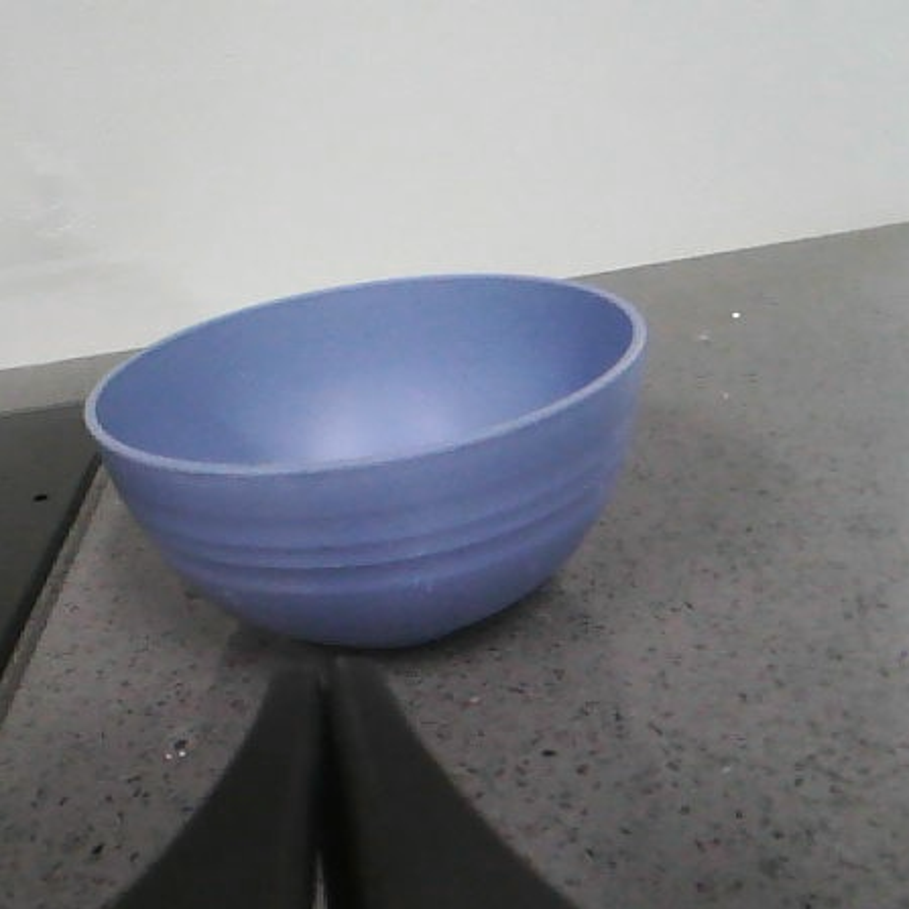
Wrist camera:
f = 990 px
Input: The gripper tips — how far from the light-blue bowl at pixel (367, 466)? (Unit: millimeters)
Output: 91 millimetres.
